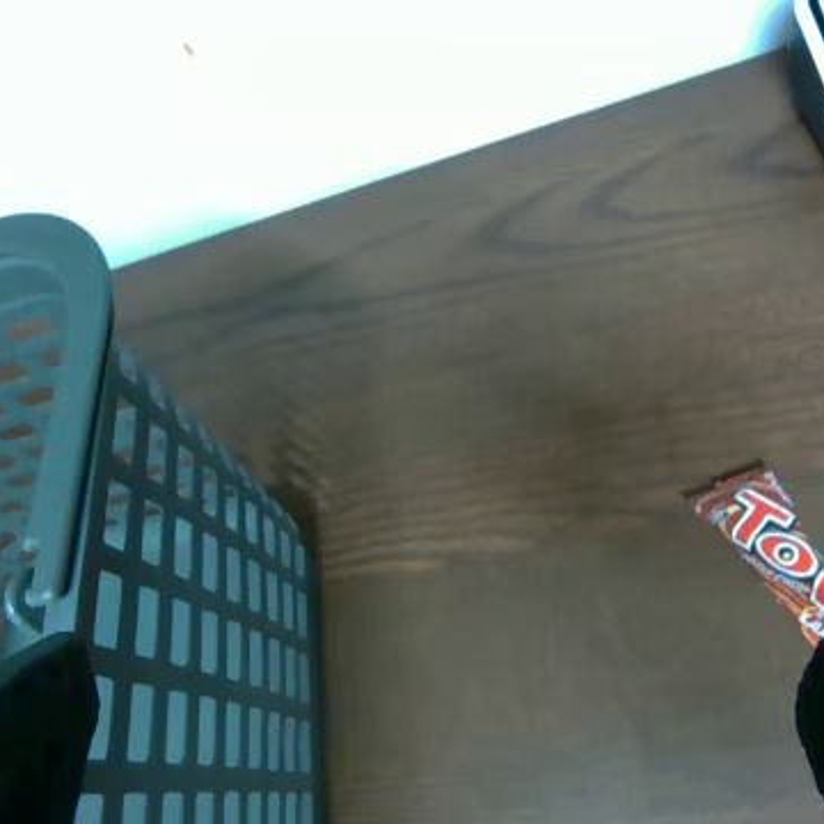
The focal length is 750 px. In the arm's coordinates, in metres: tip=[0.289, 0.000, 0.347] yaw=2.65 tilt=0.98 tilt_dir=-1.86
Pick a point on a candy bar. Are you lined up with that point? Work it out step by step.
Candy bar: at (797, 571)
Spot straight below the gripper: (631, 779)
Offset right in the picture ≈ 0.102 m
Offset up in the picture ≈ 0.102 m
Picture right, in the arm's axes = (cos(yaw), sin(yaw)) = (cos(2.65), sin(2.65)) = (-0.882, 0.472)
Picture up, in the arm's axes = (-sin(yaw), cos(yaw)) = (-0.472, -0.882)
Move = offset right * picture right + offset up * picture up = 0.102 * (-0.882, 0.472) + 0.102 * (-0.472, -0.882) = (-0.138, -0.042) m
New position = tip + move = (0.289, 0.000) + (-0.138, -0.042) = (0.151, -0.042) m
Distance to move = sqrt((-0.138)^2 + (-0.042)^2) = 0.144 m
Lined up (within 0.02 m)? 0.144 >= 0.02, so no
